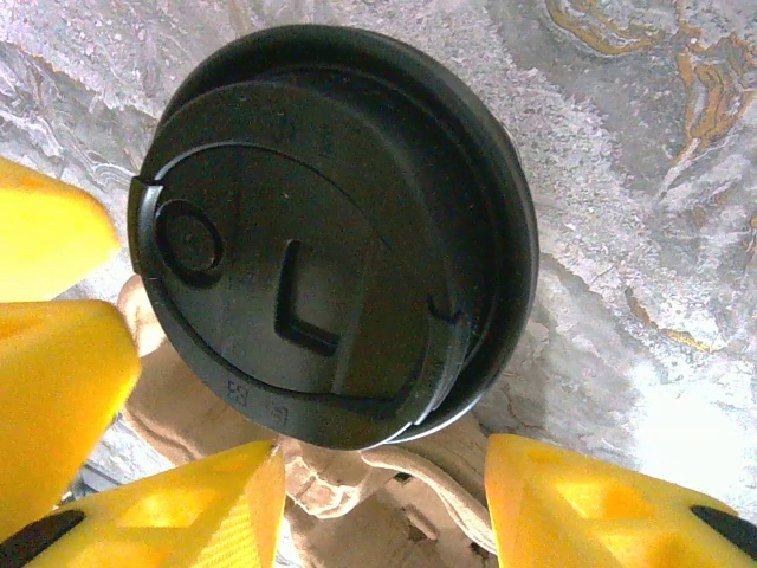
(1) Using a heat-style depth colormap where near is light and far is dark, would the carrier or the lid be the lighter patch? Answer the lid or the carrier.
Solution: The lid.
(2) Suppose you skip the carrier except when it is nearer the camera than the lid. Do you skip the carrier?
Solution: Yes.
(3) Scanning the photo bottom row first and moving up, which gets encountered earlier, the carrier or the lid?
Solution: The carrier.
